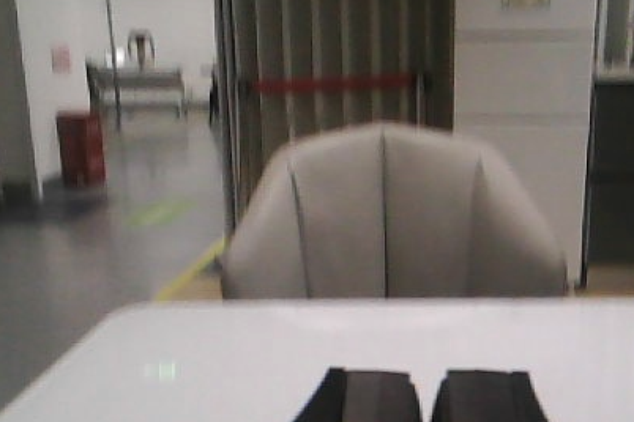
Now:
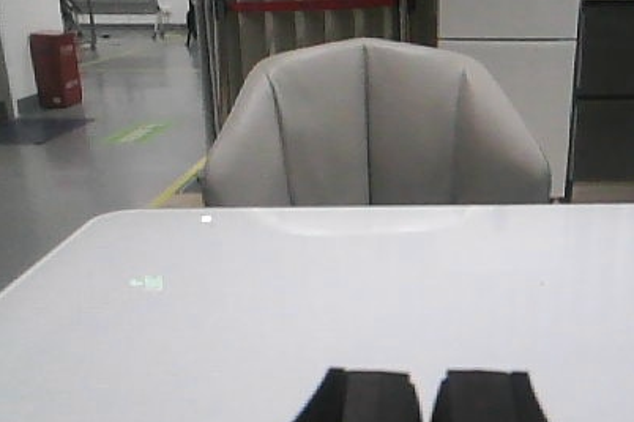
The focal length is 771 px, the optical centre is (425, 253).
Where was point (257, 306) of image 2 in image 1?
[273, 409]
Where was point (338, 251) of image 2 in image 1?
[354, 348]
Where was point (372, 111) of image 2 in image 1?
[389, 200]
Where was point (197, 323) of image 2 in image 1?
out of view
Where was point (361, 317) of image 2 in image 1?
hidden
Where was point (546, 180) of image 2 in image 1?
[562, 271]
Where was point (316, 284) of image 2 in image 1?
hidden
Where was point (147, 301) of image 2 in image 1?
[163, 404]
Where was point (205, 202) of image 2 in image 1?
[224, 293]
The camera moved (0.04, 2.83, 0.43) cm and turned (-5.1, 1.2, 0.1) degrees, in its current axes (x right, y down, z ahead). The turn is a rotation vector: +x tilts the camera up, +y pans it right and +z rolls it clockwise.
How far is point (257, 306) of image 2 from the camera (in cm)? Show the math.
In image 1: (273, 409)
Lens distortion: small
Corrected for the turn = (273, 409) rotated by (5.1, -1.2, -0.1) degrees = (259, 339)
Parallax in y = 339 − 306 = 33 px
Pixels from centre = 339 − 253 = 86 px
Depth = (focal length × move down − pixels from centre × move ahead) / parallax = (771 × 2.83 − 86 × 0.43) / 33 = (2181.93 − 36.98) / 33 = 2144.95 / 33 = 65.0 cm
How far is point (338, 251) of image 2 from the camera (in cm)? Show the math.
In image 1: (354, 348)
Lens distortion: small
Corrected for the turn = (354, 348) rotated by (5.1, -1.2, -0.1) degrees = (338, 279)
Parallax in y = 279 − 251 = 28 px
Pixels from centre = 279 − 253 = 26 px
Depth = (focal length × move down − pixels from centre × move ahead) / parallax = (771 × 2.83 − 26 × 0.43) / 28 = (2181.93 − 11.18) / 28 = 2170.75 / 28 = 77.5 cm
